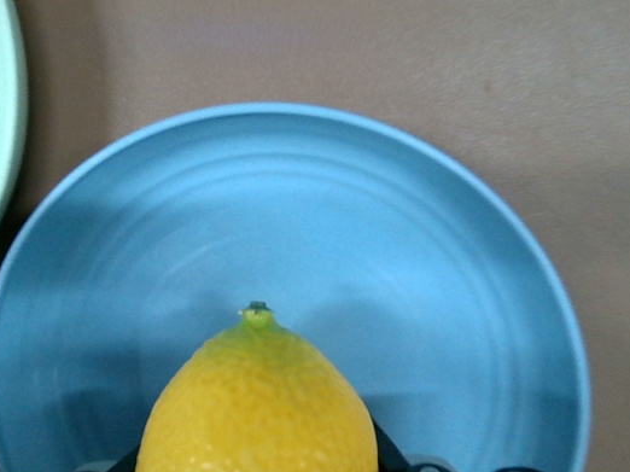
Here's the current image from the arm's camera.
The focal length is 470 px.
Looking through the camera, the lemon seen at 255,438 is about 0.09 metres away.
When point 159,419 and point 409,402 are compared by camera distance, the farther is point 409,402.
Measured from the camera, point 105,31 is 0.16 metres away.
